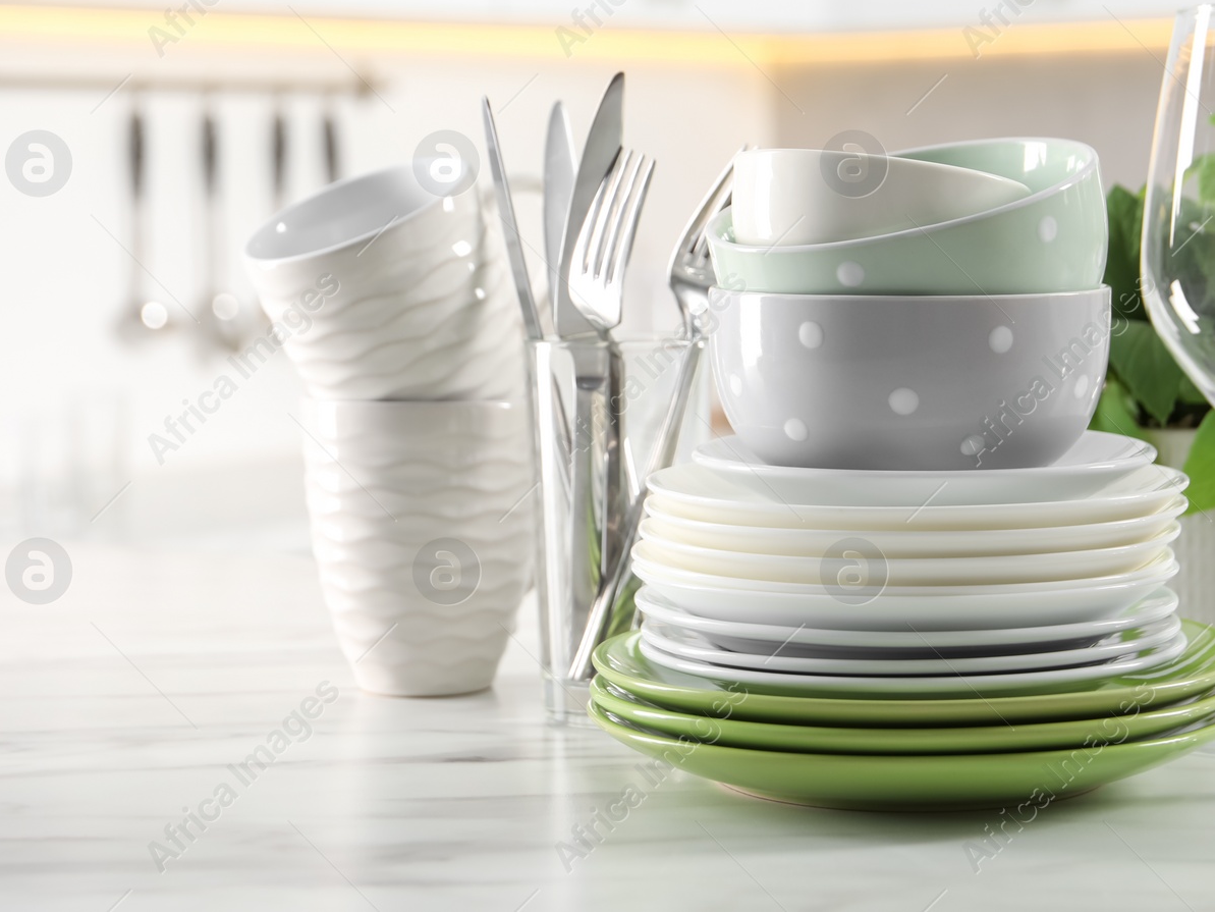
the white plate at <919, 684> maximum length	16.6 centimetres
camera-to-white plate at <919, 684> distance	79.6 centimetres
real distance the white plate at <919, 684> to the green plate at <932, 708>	1.0 centimetres
